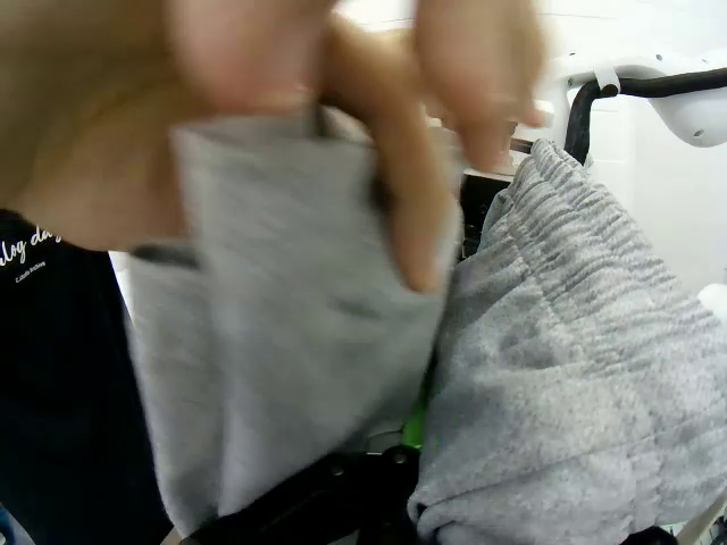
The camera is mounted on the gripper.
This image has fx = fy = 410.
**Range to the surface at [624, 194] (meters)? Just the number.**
1.43

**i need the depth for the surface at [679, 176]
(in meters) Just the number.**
1.31

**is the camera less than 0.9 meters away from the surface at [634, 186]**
No

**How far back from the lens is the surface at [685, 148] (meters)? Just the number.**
1.26

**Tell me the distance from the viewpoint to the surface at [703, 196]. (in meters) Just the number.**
1.29

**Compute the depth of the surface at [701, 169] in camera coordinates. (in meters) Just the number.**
1.26

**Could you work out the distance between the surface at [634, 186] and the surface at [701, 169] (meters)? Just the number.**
0.35

